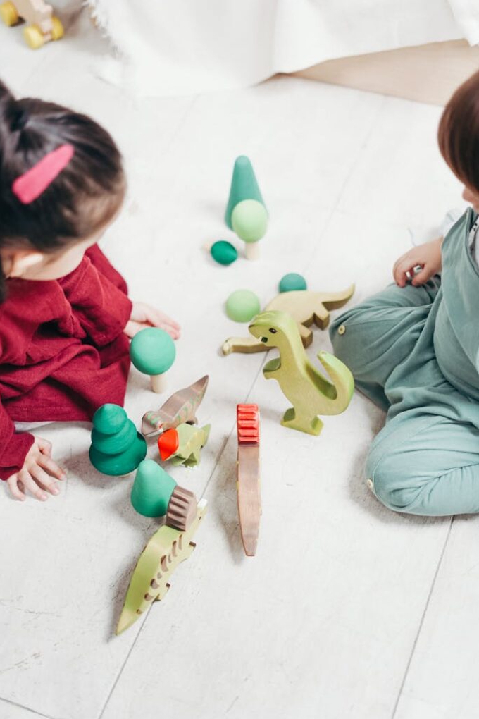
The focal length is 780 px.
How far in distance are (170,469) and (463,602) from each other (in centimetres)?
39

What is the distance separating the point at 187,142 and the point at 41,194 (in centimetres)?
72

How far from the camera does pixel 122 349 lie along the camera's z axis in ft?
3.54

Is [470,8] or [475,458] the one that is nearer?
[475,458]

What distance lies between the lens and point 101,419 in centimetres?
91

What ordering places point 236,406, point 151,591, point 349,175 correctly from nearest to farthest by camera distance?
point 151,591 → point 236,406 → point 349,175

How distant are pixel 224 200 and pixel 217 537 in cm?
57

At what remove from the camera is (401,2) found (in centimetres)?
121

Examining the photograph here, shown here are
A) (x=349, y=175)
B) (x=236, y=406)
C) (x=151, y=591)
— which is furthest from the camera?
(x=349, y=175)

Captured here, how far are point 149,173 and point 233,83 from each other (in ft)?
0.79

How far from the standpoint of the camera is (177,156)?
133 cm

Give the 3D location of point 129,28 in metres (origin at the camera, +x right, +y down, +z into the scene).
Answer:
(-0.19, -0.58, 1.38)

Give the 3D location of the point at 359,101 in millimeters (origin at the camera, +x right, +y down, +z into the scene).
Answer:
(208, -446, 1354)

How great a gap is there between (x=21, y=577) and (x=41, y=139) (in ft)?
1.80

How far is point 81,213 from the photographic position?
716mm

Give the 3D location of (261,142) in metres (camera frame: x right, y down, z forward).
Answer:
(0.04, -0.37, 1.33)

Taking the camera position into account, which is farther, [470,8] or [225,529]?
[470,8]

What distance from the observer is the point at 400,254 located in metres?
1.18

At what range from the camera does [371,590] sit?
926 millimetres

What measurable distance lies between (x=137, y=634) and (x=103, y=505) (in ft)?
0.56

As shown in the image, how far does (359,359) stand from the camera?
3.41 feet

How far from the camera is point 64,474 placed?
103 cm

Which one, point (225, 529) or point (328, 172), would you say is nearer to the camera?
point (225, 529)
